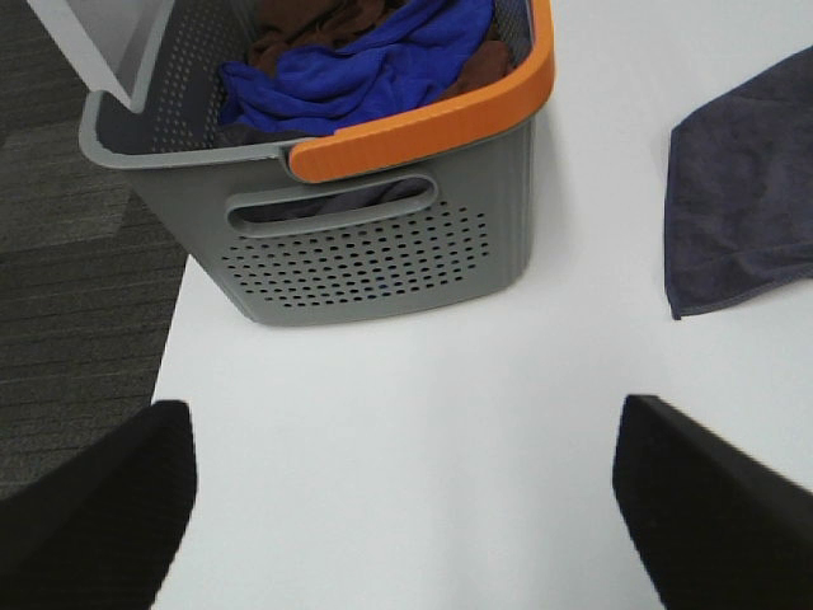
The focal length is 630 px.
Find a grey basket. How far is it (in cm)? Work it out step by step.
Pixel: (447, 244)
Edge pixels: (94, 91), (519, 274)
Size in the image = sqrt((519 - 94)**2 + (274 - 91)**2) = 463 px
Real size ~ 29.8 cm
Distance = focal length * real size / size in the image = 630 * 29.8 / 463 = 40.5 cm
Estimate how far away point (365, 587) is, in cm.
37.0
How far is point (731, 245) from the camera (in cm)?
45.2
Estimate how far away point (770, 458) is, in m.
0.37
